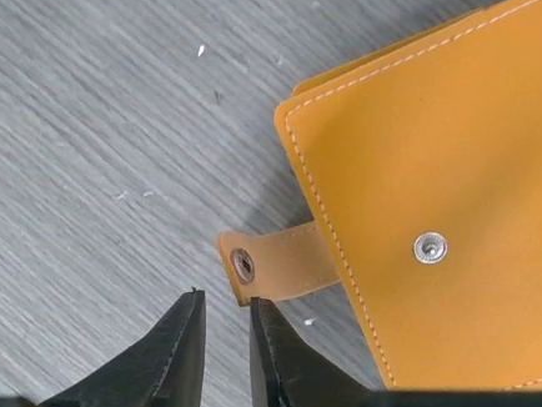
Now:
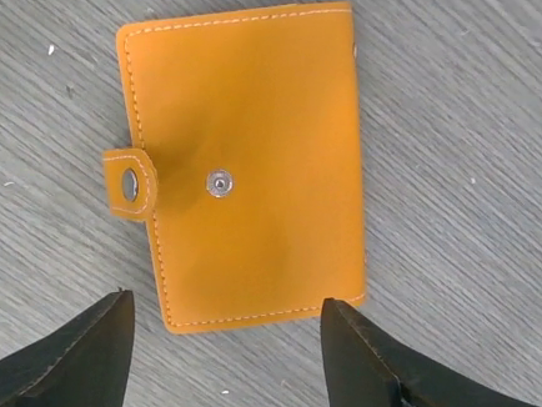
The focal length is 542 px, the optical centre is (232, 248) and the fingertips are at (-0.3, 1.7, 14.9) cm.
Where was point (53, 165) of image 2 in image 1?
[194, 177]
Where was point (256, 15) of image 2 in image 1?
[453, 34]
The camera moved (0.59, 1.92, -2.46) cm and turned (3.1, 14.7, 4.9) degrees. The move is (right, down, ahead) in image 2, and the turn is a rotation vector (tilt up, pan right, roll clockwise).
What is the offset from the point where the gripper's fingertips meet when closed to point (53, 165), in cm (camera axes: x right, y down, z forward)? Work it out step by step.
Same point in image 1: (194, 177)
Lens distortion: small
Corrected for the turn = (194, 177) rotated by (-3.1, -14.7, -4.9) degrees = (44, 214)
Disparity in y = 214 - 165 = 49 px
Pixels from centre = 214 - 248 = -34 px
Depth = (focal length · move down - pixels from centre · move ahead) / disparity = (542 · 1.92 - (-34) · (-2.46)) / 49 = (1040.64 - 83.64) / 49 = 957 / 49 = 19.5 cm
Right of the camera = (x - centre x) · depth / focal length = (53 - 232) · 19.5 / 542 = -6.4 cm
Down from the camera = (y - centre y) · depth / focal length = (165 - 248) · 19.5 / 542 = -3.0 cm
From the fingertips = (right, down, depth) - fingertips = (-6.4, -3.0, 19.5) - (-0.3, 1.7, 14.9) = (-6.1, -4.7, 4.6) cm
If I closed now, would that point be between the fingertips? no
